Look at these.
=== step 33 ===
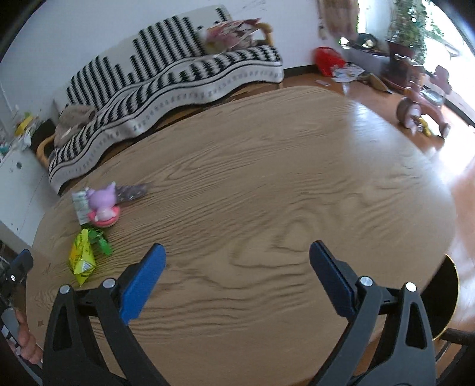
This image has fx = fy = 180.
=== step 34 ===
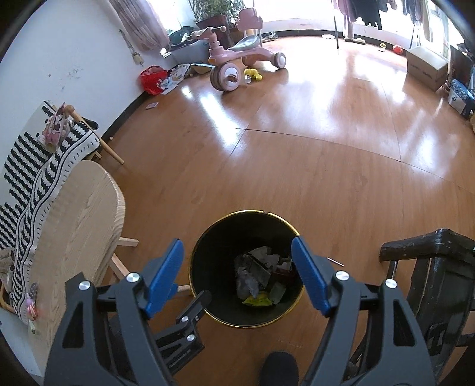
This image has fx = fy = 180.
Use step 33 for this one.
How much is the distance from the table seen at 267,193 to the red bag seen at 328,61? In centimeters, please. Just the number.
206.9

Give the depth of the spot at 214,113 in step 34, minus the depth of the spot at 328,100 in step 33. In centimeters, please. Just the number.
72.9

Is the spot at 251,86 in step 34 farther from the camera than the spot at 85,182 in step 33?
Yes

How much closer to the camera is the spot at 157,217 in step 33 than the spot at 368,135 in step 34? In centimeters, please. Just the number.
42.4

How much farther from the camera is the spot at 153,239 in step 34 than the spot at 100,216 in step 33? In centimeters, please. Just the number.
50.5

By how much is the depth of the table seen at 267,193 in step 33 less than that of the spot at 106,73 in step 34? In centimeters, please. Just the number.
96.9

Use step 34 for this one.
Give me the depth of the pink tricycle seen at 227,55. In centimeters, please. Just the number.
97.4

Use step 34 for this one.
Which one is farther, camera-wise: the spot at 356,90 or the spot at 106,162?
spot at 106,162

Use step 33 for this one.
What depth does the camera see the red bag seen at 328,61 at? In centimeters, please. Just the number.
139.2

